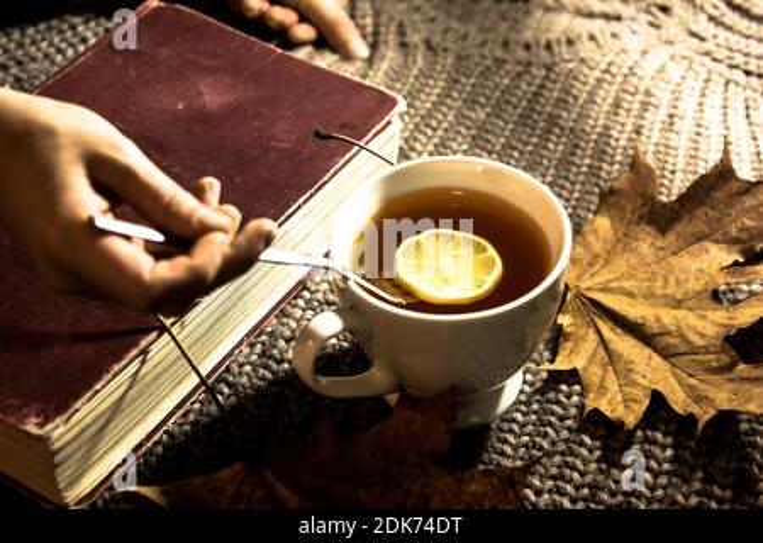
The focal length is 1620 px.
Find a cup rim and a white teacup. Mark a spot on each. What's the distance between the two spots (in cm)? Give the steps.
Cup rim: pixel (484, 311), depth ≈ 64.7 cm
White teacup: pixel (439, 336), depth ≈ 64.0 cm
Offset across the image ≈ 2.0 cm
Depth offset = 64.7 - 64.0 = 0.7 cm
Distance = sqrt(offset across the image^2 + depth offset^2) = sqrt(2.0^2 + 0.7^2) = 2.1 cm
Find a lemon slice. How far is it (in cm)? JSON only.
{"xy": [448, 267], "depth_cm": 67.9}
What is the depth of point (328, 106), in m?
0.78
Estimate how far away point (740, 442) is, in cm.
69.4
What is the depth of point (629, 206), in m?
0.78
